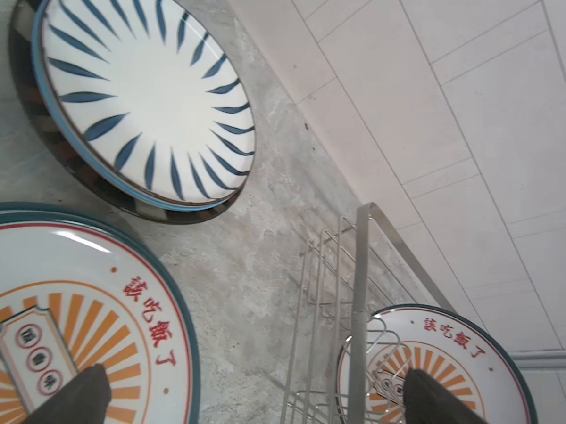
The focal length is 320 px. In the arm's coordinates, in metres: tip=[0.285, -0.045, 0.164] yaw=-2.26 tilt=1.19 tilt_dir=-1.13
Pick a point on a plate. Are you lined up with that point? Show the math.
Plate: pixel (8, 299)
Going straight down, the gripper lands at: (70, 384)
Offset right in the picture: about -0.043 m
Offset up in the picture: about 0.038 m
Picture right, in the arm's axes = (cos(yaw), sin(yaw)) = (cos(-2.26), sin(-2.26)) = (-0.636, -0.772)
Picture up, in the arm's axes = (-sin(yaw), cos(yaw)) = (0.772, -0.636)
Move = offset right * picture right + offset up * picture up = -0.043 * (-0.636, -0.772) + 0.038 * (0.772, -0.636) = (0.057, 0.009) m
Target = tip + move = (0.285, -0.045) + (0.057, 0.009) = (0.342, -0.036) m
Length of the move = sqrt(0.057^2 + 0.009^2) = 0.058 m
Lined up (within 0.02 m)? 0.058 >= 0.02, so no
